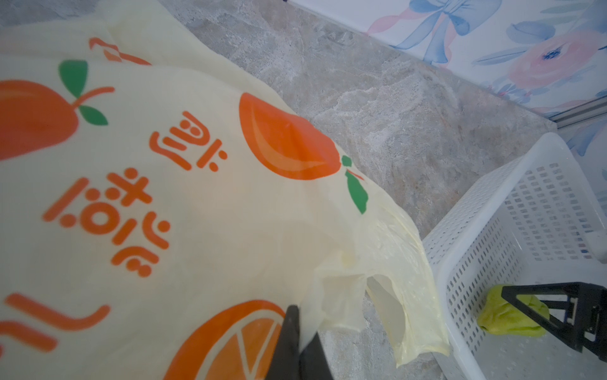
which farther point x=369, y=342 vs point x=497, y=142 - point x=497, y=142
which farther point x=548, y=254 vs point x=358, y=105 - point x=548, y=254
which farther point x=345, y=43 vs point x=243, y=67 - point x=345, y=43
point x=272, y=66 camera depth - 11.2 inches
spatial distance point x=243, y=67 to point x=497, y=142 - 20.0 inches
